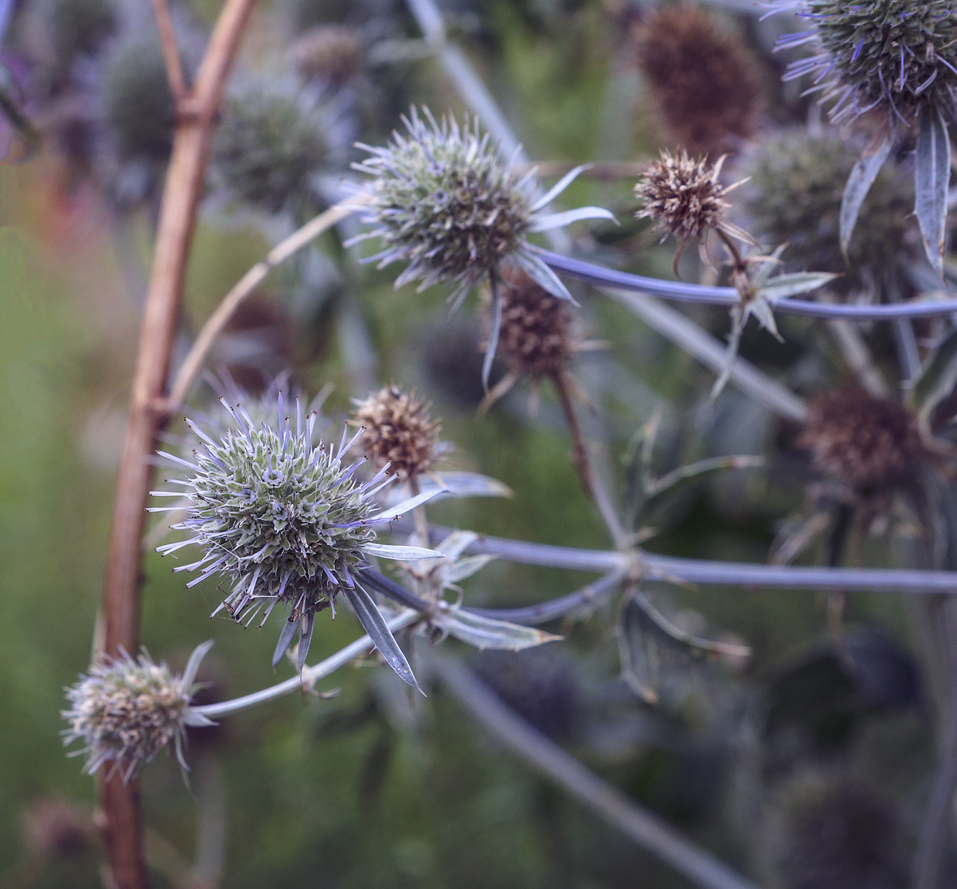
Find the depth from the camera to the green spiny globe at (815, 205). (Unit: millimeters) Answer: 111
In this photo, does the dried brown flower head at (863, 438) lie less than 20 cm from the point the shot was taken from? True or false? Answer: True
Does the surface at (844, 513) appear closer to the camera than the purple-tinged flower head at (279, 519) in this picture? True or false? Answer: False
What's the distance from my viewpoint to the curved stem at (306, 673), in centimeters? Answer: 9.1
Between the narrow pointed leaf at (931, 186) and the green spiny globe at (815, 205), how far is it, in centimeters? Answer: 1.6
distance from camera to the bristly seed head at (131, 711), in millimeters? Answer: 90
